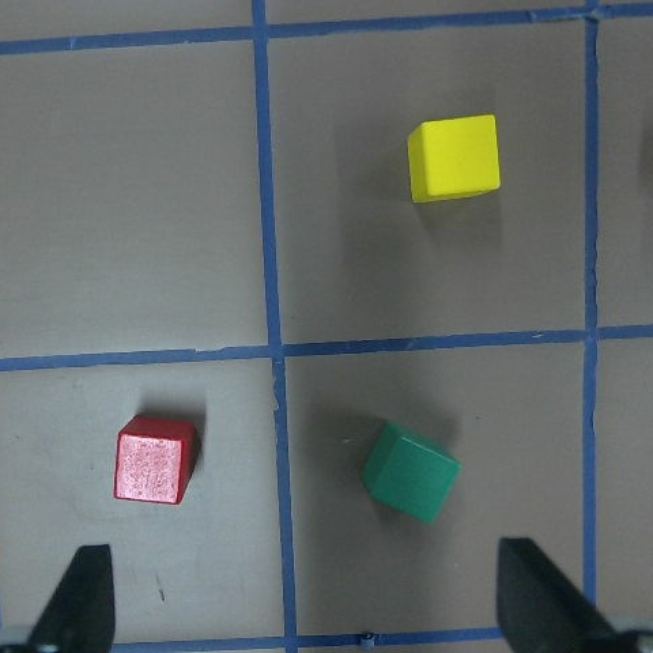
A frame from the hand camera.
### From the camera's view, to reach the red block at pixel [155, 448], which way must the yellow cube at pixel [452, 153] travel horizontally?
left

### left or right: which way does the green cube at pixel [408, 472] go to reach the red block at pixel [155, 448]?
left

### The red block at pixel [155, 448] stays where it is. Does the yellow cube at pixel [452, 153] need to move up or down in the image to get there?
down

